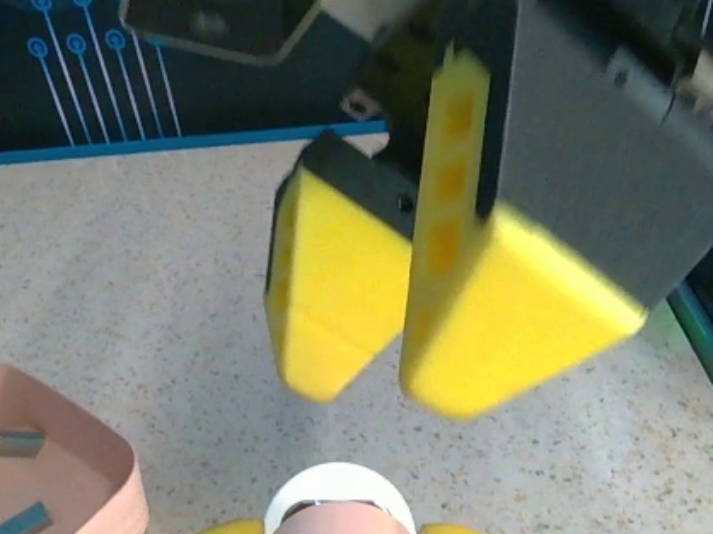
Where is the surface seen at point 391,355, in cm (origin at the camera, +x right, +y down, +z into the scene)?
(2.0, 5.1, 37.7)

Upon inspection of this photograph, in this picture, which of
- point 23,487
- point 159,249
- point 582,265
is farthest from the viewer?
point 159,249

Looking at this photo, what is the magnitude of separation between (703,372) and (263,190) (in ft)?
1.124

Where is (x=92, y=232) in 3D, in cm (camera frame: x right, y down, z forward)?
(-20.5, -2.6, 51.3)

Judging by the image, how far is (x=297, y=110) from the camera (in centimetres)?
64.1

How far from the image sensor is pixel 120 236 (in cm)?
50.5

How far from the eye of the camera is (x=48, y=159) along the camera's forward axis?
2.100 feet

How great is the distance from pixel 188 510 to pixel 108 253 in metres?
0.246

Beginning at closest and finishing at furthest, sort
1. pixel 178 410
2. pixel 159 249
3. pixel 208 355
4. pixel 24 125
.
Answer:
pixel 178 410 → pixel 208 355 → pixel 159 249 → pixel 24 125

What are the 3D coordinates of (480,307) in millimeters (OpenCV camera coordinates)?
(20, 7, 108)

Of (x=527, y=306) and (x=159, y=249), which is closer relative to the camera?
(x=527, y=306)

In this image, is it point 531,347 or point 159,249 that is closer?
point 531,347

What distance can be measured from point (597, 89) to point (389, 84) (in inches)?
2.78

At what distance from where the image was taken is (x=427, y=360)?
114 millimetres

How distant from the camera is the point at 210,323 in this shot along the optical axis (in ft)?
1.359

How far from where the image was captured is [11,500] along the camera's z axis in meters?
0.313

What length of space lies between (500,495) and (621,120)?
0.227 metres

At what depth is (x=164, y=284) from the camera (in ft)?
1.482

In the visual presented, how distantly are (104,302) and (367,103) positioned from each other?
0.312 meters

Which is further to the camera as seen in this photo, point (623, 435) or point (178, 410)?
point (178, 410)

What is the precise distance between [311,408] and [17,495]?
0.503ft

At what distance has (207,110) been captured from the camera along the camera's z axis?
643mm

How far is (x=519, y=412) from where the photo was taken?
13.31 inches
